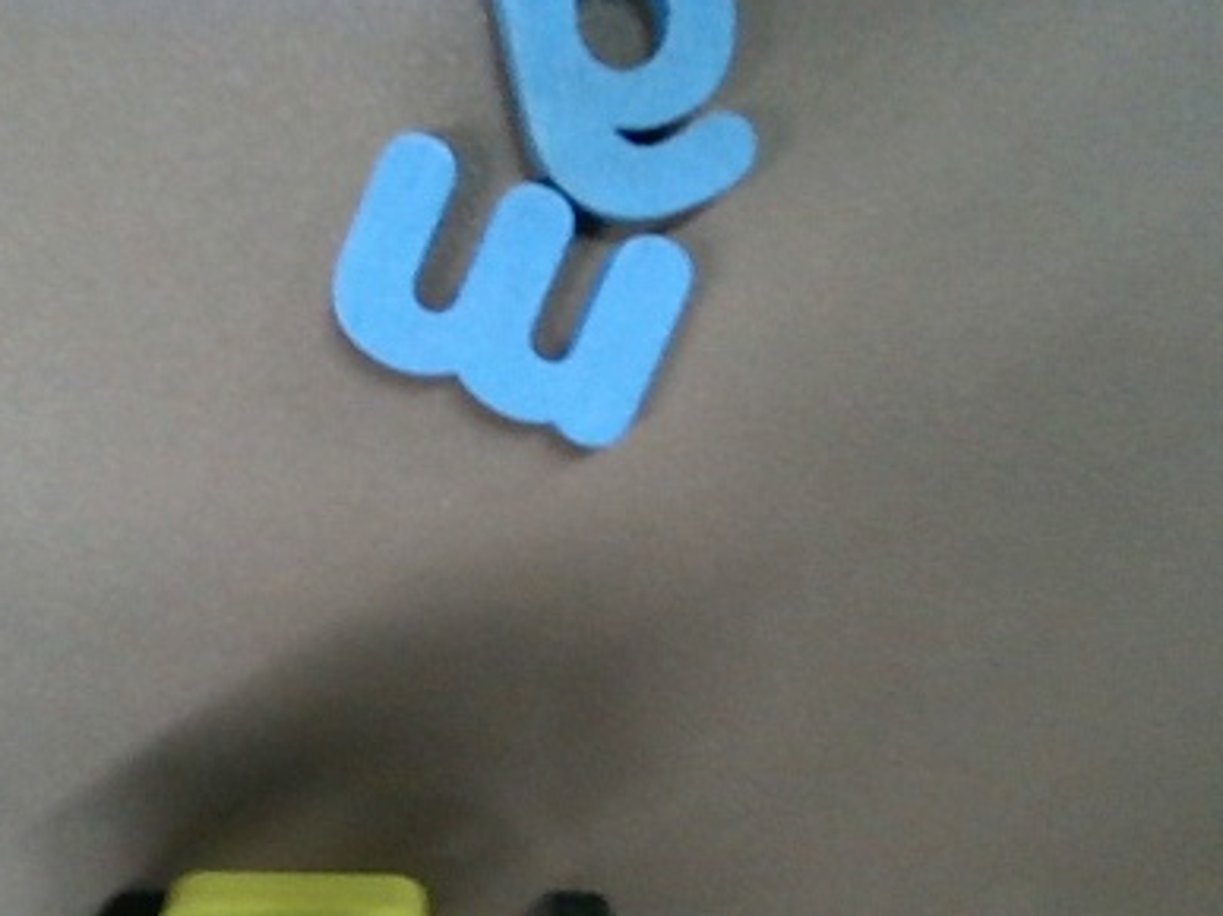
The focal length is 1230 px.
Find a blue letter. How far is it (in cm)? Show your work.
Position in the image: (608, 137)
Opposite edges: (513, 81), (735, 33)
Apparent size = √((735 - 513)² + (81 - 33)²) = 227 px
True size ≈ 2.3 cm
Depth = focal length × true size / apparent size = 1230 × 2.3 / 227 = 12.5 cm
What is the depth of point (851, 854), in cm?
15.3
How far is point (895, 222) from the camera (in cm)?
13.8
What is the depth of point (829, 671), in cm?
14.8
